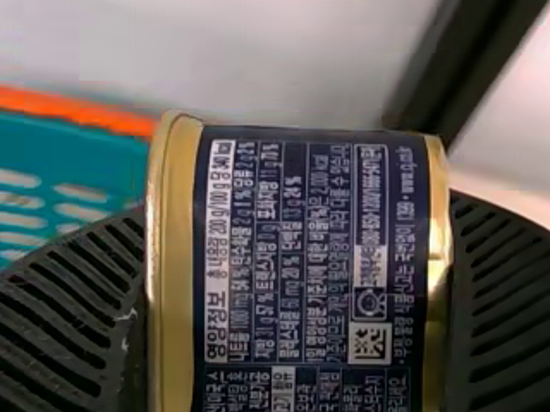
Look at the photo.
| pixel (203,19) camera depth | 44 centimeters |
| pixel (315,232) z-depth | 11 centimeters |
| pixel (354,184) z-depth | 11 centimeters |
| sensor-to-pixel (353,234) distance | 11 centimeters |
